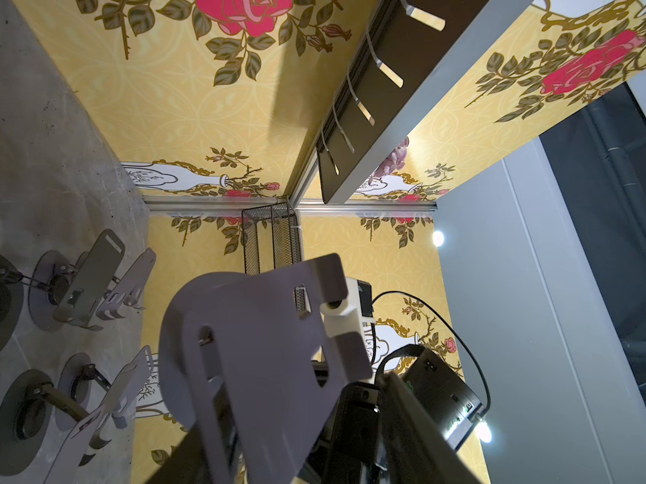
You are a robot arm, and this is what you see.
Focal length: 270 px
### Give me the depth of the spot at pixel [83, 126]. Report lengths in cm. Digits only.
36.7

### i need the depth for the spot at pixel [465, 28]
Report lengths in cm. Digits only.
20.5

### Would you say the spot at pixel [250, 430] lies more than 3 cm from where the camera is? Yes or no?
Yes

### Okay, the spot at pixel [386, 148] versus the spot at pixel [310, 92]: which one's closer to the camera?
spot at pixel [386, 148]

